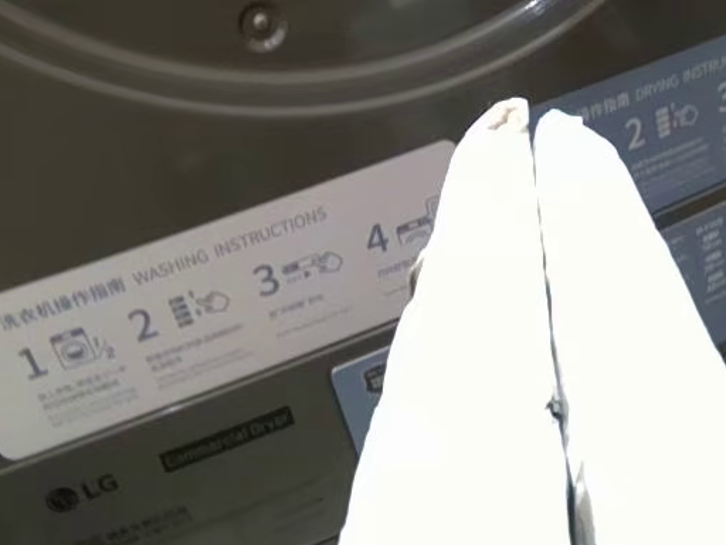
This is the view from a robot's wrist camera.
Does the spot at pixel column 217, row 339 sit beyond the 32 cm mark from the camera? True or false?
true
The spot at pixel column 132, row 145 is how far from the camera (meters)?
about 0.47 m
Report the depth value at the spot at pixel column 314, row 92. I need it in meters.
about 0.49 m
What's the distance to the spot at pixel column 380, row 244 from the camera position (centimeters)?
about 52 cm
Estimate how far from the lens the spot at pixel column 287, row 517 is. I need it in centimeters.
about 58 cm
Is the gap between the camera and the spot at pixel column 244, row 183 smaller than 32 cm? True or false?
false
